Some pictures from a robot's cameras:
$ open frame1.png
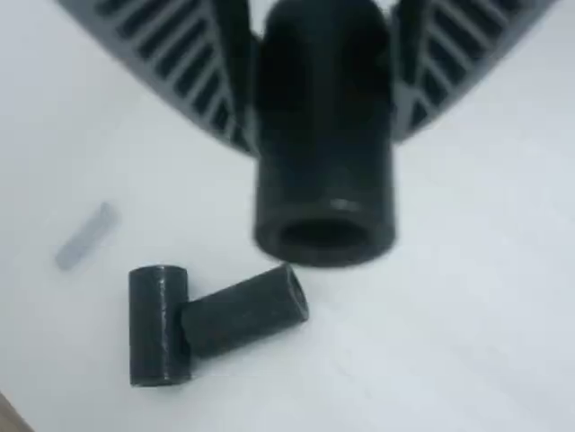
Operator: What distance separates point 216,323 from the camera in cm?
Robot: Approximately 23.7 centimetres
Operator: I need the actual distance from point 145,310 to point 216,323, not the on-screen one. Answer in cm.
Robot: Approximately 4.3 centimetres
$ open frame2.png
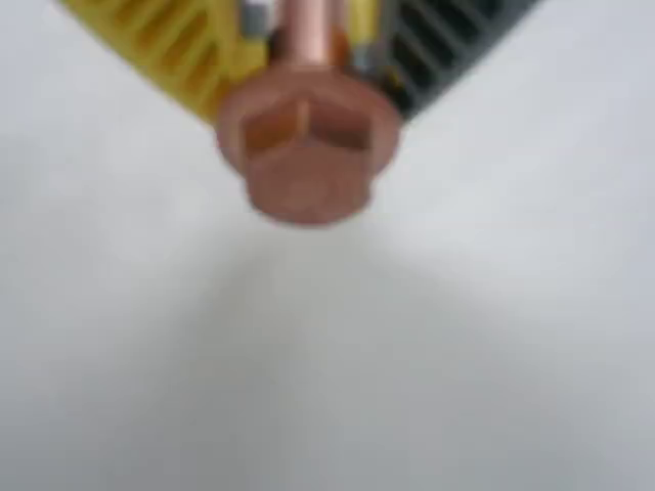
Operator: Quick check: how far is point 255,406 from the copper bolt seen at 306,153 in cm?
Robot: Approximately 13.8 centimetres
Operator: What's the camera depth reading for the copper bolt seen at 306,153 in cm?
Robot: Approximately 6.5 centimetres
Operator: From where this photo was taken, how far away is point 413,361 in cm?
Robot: Approximately 16.5 centimetres
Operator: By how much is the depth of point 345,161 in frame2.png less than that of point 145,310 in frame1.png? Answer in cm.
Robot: 17.3 centimetres
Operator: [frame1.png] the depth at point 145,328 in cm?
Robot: Approximately 23.9 centimetres
